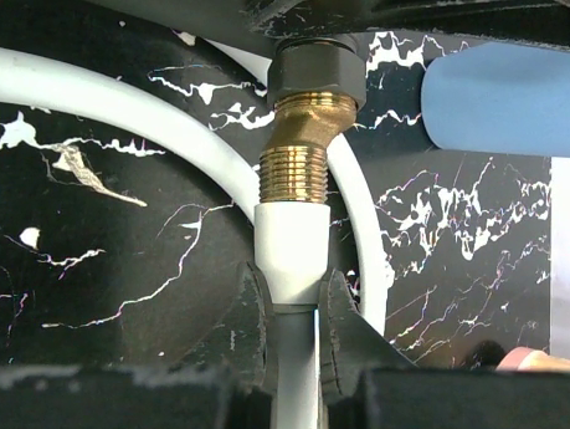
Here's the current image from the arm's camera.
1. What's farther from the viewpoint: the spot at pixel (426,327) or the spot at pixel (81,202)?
The spot at pixel (426,327)
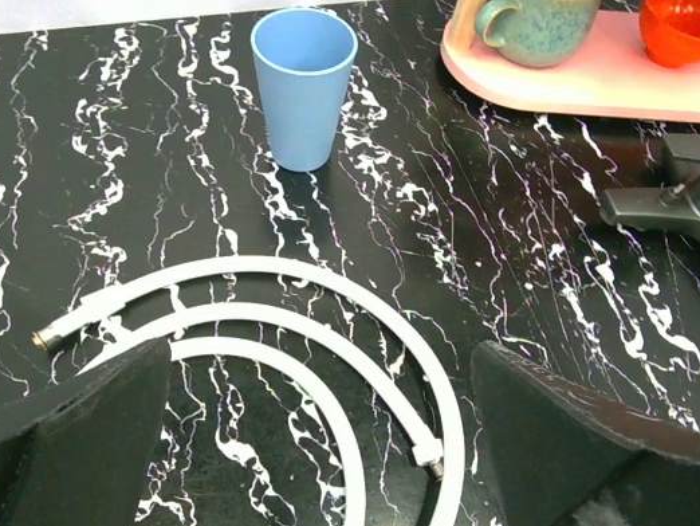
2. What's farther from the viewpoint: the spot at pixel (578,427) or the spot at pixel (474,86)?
The spot at pixel (474,86)
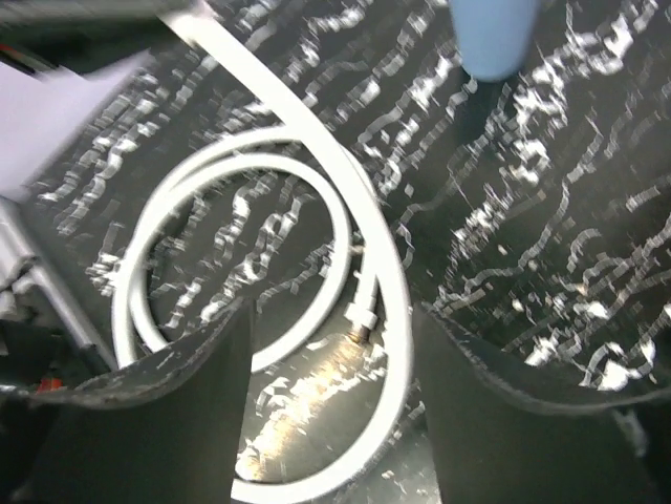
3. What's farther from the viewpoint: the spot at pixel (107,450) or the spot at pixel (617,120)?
The spot at pixel (617,120)
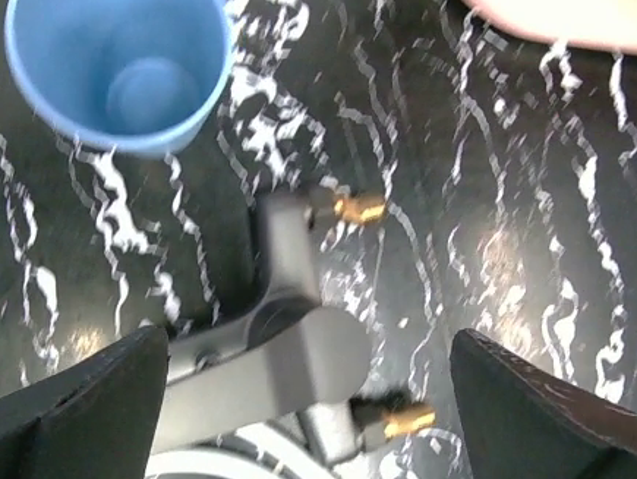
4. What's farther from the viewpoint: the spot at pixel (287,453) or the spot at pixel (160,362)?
The spot at pixel (287,453)
